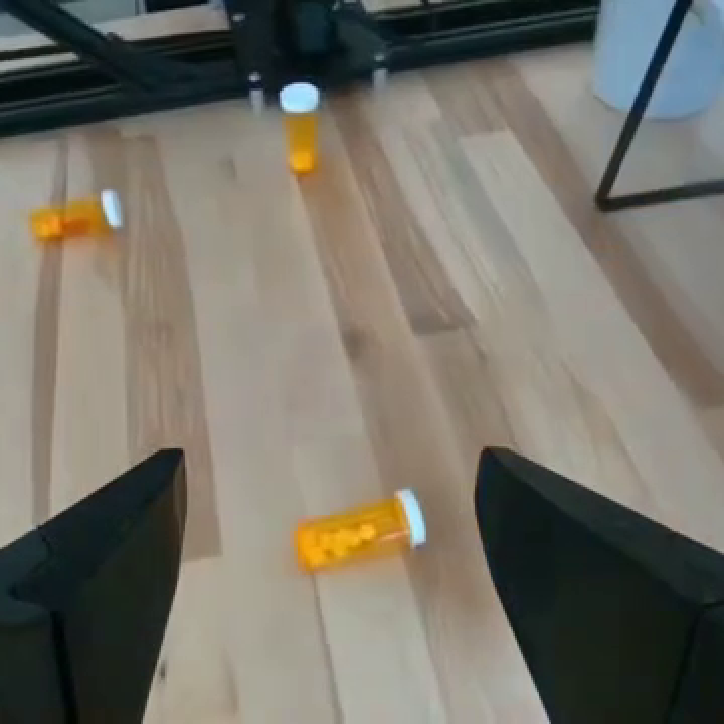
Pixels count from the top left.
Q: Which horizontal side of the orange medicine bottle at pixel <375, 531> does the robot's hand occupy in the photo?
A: Left.
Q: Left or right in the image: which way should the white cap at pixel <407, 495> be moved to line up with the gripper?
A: Left.
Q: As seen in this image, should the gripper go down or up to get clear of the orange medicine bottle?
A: Up.
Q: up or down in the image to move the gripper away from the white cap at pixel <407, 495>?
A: Up.
